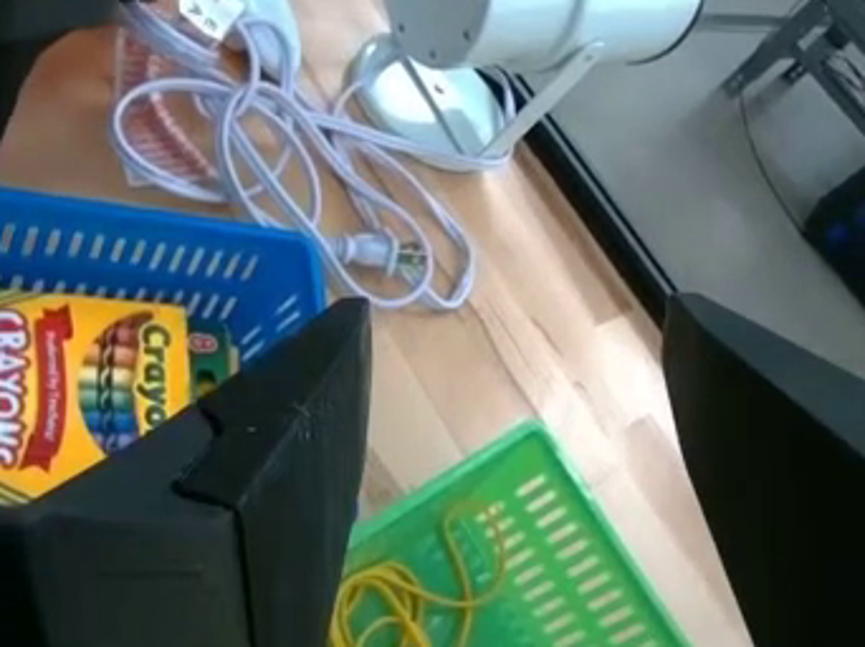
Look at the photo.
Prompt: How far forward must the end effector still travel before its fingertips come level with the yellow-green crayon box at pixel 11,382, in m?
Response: 0.12m

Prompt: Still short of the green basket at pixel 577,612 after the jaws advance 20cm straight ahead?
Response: Nope

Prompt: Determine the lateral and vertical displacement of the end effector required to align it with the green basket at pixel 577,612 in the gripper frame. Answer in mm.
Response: 34mm to the right / 205mm down

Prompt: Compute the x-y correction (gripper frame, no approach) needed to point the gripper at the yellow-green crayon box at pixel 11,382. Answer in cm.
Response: 15cm to the left / 8cm down

